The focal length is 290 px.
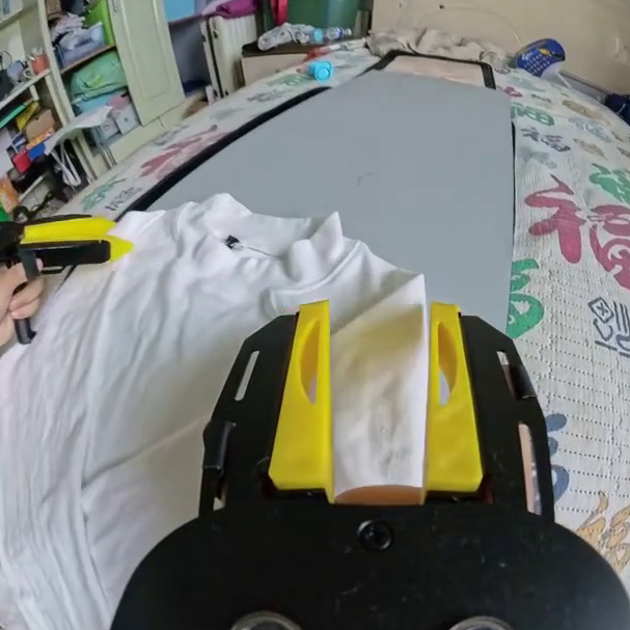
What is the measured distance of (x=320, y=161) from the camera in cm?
46.4

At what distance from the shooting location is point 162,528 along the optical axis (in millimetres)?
185

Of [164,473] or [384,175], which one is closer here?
[164,473]

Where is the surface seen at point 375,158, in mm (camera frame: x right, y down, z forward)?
(93, -267, 453)

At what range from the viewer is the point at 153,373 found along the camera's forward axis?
26.6 cm

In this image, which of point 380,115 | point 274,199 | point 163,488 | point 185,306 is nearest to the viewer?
point 163,488

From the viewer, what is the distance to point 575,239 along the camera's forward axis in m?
0.30

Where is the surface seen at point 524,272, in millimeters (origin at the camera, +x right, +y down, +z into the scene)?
(241, -50, 281)

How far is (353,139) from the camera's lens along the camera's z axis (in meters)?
0.51

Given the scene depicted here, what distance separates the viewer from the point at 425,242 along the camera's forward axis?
324 millimetres

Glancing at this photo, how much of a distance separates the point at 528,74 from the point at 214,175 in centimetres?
166.9

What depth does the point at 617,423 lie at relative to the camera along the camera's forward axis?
0.559ft

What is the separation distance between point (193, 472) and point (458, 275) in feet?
1.02

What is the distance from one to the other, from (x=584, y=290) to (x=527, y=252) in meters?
0.09

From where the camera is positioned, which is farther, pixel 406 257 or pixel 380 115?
pixel 380 115

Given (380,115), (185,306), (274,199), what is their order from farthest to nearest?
(380,115) > (274,199) > (185,306)

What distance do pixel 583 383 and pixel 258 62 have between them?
2179 millimetres

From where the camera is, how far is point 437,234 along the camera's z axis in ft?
1.08

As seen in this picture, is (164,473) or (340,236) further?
(340,236)

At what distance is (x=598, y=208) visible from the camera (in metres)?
0.33

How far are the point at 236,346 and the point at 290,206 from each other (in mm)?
225

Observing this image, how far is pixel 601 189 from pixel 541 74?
1374 mm

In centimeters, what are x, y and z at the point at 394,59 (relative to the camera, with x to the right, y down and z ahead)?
(30.6, -120.6, 104.4)
